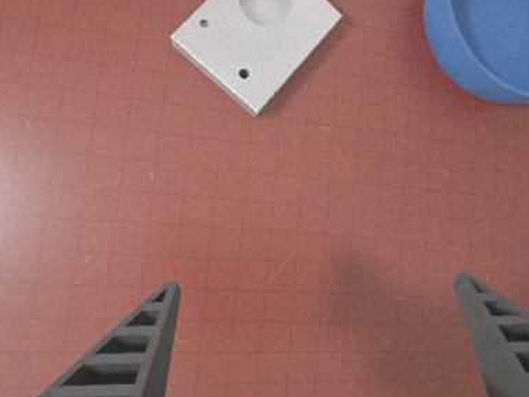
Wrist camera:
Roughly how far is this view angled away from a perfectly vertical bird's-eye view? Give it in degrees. 9
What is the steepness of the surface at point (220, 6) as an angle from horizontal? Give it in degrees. 0
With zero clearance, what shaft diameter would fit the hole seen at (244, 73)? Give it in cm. 0.6
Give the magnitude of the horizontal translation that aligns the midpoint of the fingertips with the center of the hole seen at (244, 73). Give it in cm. 9.8
